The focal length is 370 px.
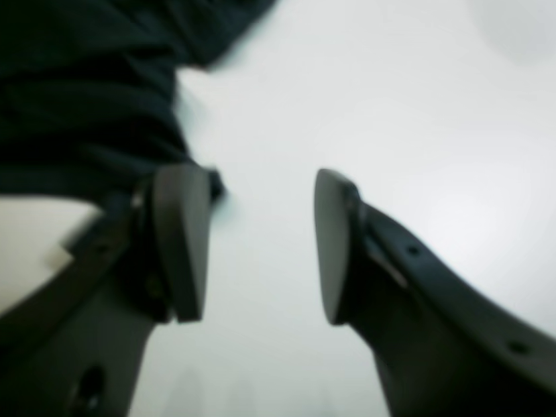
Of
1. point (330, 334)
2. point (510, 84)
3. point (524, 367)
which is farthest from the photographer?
point (510, 84)

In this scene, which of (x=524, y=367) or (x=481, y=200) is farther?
(x=481, y=200)

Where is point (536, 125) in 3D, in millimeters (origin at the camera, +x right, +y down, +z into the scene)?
(174, -56, 259)

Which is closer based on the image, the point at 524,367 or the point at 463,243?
the point at 524,367

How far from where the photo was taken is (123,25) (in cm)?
22.7

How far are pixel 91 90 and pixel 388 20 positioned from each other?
0.689ft

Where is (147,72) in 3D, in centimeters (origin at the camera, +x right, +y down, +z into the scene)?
(-7.8, -8.1, 21.9)

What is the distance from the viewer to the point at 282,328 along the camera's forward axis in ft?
0.600

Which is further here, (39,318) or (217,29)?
(217,29)

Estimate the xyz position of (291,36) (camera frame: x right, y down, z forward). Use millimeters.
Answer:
(9, -117, 256)

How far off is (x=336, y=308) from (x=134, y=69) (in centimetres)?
19.2

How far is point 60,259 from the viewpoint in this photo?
0.584 feet

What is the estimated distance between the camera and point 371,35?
267 millimetres

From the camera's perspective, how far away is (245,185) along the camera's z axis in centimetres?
20.9

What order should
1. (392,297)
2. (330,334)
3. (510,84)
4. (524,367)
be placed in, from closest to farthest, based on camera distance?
(524,367), (392,297), (330,334), (510,84)

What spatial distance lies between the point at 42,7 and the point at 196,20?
0.312 ft

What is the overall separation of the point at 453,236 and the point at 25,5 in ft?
0.972

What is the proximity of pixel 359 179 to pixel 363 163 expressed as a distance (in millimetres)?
11

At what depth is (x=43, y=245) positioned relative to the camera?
17.9 centimetres

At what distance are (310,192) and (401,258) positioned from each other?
0.140m

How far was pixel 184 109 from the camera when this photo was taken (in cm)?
22.2

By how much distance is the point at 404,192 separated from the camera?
223mm

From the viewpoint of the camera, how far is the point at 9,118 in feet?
0.647
